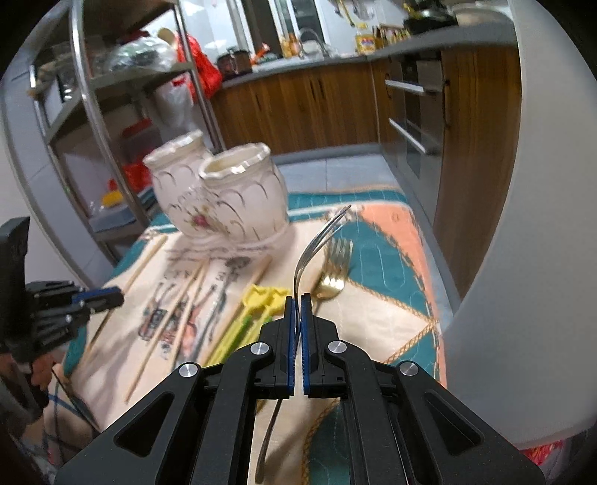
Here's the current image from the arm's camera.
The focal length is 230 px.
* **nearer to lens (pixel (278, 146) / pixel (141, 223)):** pixel (141, 223)
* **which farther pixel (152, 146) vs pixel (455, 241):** pixel (152, 146)
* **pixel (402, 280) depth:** 18.6 centimetres
